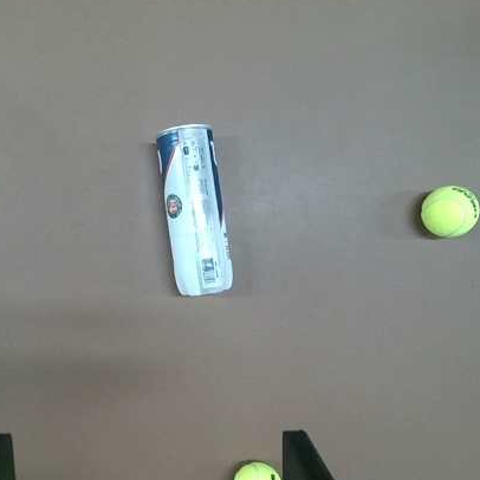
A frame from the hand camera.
The can seen at (193, 202) lies ahead of the gripper tips, along the gripper axis, by 0.413 metres.
Aligning the TCP with the can seen at (193, 202) requires a shift to the right.
The gripper's vertical error to the can seen at (193, 202), expressed in its own frame, is 0.098 metres up.
